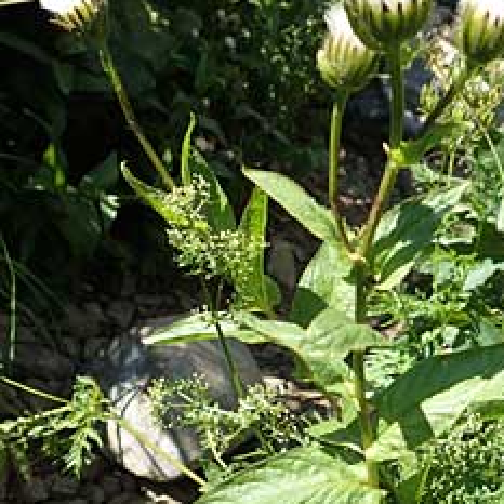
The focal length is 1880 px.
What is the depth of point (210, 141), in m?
1.736
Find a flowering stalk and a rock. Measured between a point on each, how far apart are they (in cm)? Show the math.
Flowering stalk: at (130, 115), depth: about 79.4 cm
Rock: at (137, 403), depth: about 140.0 cm
Difference in the image plane: about 14.1 cm
Depth difference = 140.0 - 79.4 = 60.6 cm
Total distance = sqrt(difference in the image plane^2 + depth difference^2) = sqrt(14.1^2 + 60.6^2) = 62.2 cm
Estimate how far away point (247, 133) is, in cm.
182.7
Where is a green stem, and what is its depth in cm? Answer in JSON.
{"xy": [336, 161], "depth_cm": 72.0}
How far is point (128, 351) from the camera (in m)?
1.466
